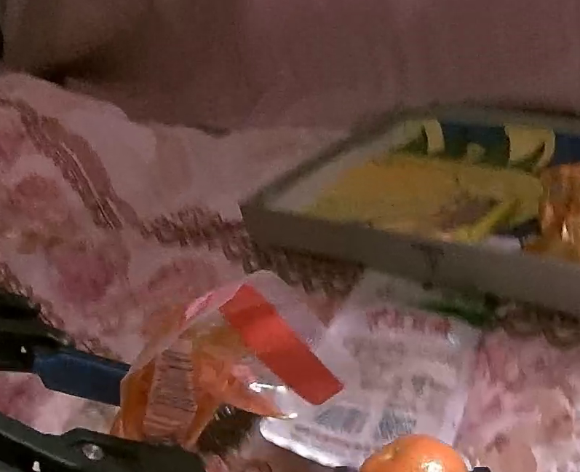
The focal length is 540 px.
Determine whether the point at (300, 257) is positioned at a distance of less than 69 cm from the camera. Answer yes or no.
Yes
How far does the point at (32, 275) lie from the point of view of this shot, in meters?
Around 0.575 m.
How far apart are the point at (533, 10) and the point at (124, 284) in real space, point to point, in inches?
Estimated: 20.7 in.
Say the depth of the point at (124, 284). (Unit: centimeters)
Its depth is about 52.4 cm.
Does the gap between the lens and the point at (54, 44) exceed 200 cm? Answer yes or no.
No
